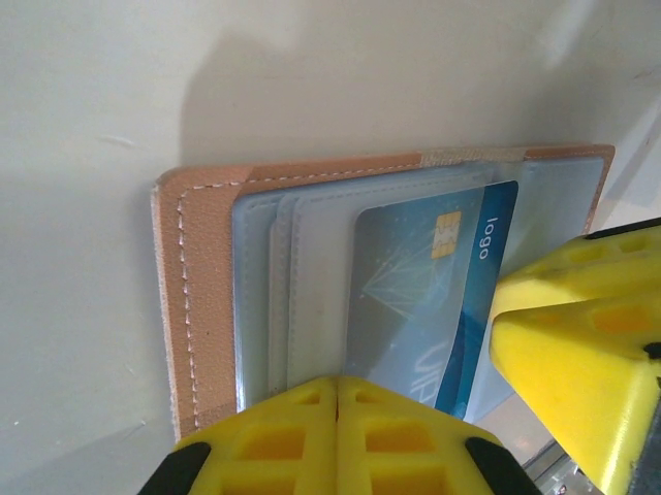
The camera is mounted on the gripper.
| greater camera distance (the spot at pixel <114, 326>, the spot at pixel <516, 106>) | The spot at pixel <516, 106>. |
| greater camera distance (the spot at pixel <187, 339>, the spot at pixel <553, 292>) | The spot at pixel <553, 292>. |
| greater camera distance (the spot at pixel <34, 398>, the spot at pixel <359, 263>) | The spot at pixel <359, 263>. |
| the spot at pixel <142, 401> depth | 7.5 cm. |
| the spot at pixel <114, 326> to the spot at pixel <34, 398> straight line | 1.6 cm. |
